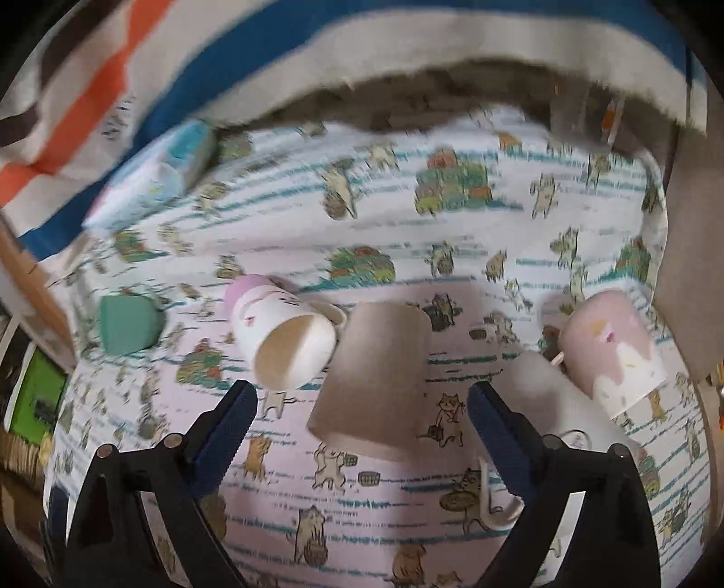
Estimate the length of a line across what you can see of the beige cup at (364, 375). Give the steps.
Physical size ≈ 6.5 cm
Endpoints: (328, 367), (424, 388)
Apparent size = √((424 − 328)² + (388 − 367)²) = 98 px
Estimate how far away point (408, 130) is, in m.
0.220
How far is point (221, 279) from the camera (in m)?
0.307
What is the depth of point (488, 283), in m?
0.290
